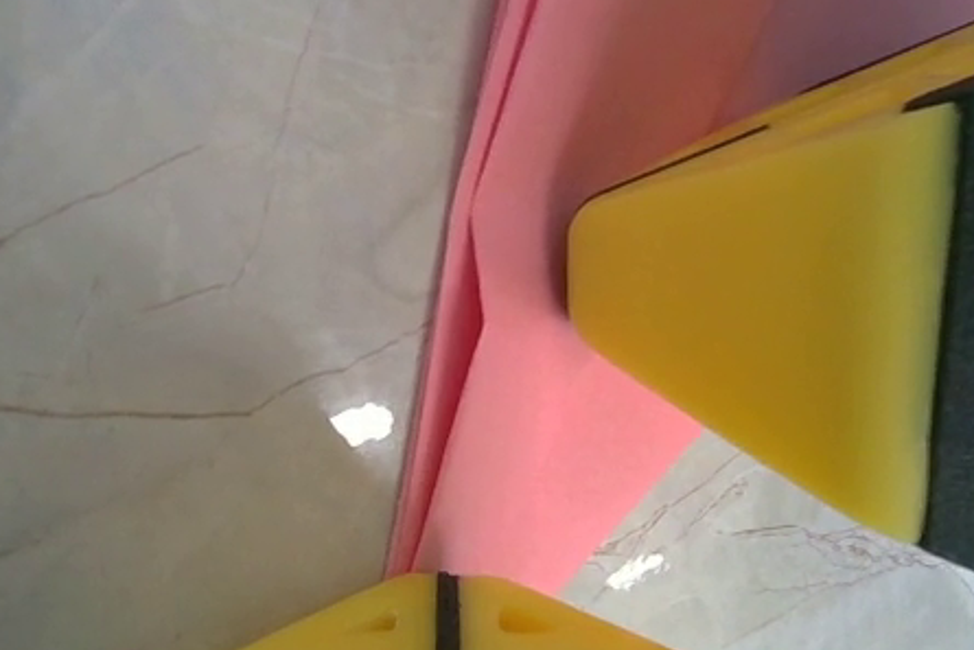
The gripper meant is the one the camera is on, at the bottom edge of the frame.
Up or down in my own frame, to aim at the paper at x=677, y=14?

Up

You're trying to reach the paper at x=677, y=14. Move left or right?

Right

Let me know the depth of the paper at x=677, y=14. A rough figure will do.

Approximately 99 millimetres

